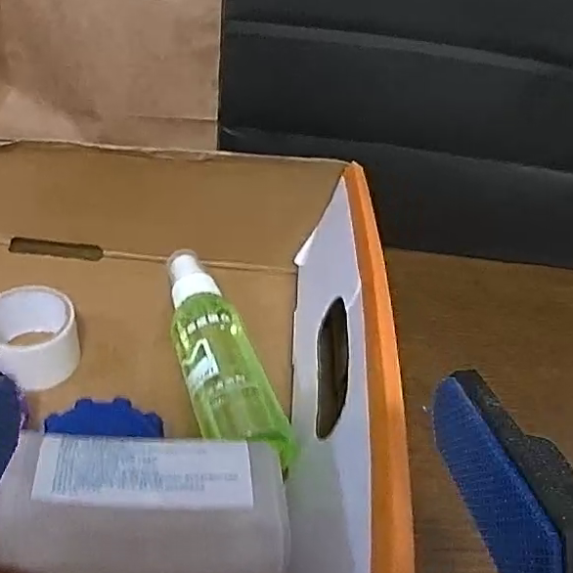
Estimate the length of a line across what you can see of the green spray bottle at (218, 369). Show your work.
Real size ≈ 3.0 cm
Endpoints: (185, 385), (256, 352)
Size in the image = √((256 - 185)² + (385 - 352)²) = 78 px
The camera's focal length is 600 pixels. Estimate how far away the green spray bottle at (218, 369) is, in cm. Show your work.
Distance from the camera = focal length · real size / size in the image = 600 · 3.0 / 78 = 23.1 cm
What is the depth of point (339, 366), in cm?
20.5
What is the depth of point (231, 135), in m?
0.349
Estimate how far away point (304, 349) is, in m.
0.250
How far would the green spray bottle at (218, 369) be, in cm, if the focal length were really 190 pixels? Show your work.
Distance from the camera = focal length · real size / size in the image = 190 · 3.0 / 78 = 7.3 cm
